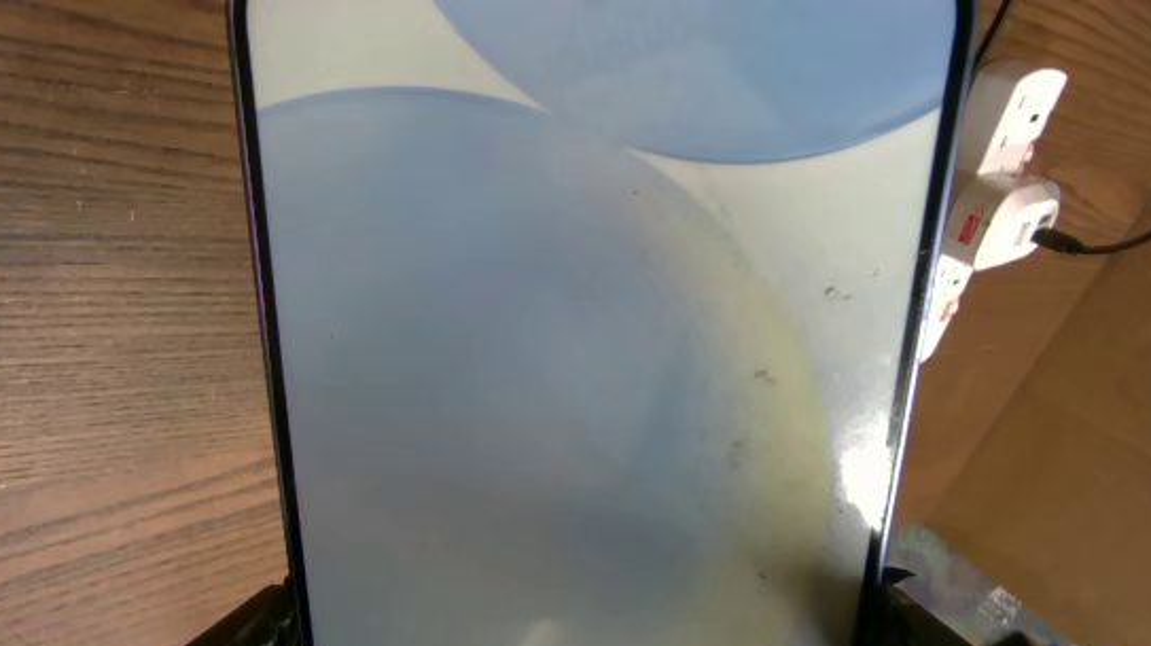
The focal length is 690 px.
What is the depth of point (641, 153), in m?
0.071
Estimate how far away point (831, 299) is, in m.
0.075
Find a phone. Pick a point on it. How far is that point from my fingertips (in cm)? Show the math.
Where the fingertips would meet: at (546, 626), depth ~ 9.5 cm
Phone: at (600, 193), depth ~ 7.2 cm
Forward = object depth - fingertip depth = 7.2 - 9.5 = -2.3 cm
Right of the fingertips ~ 0.6 cm
Down from the fingertips ~ -5.3 cm
Straight-line distance = sqrt(forward**2 + right**2 + down**2) = sqrt((-2.3)**2 + 0.6**2 + (-5.3)**2) = 5.8 cm
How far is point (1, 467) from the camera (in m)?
0.219
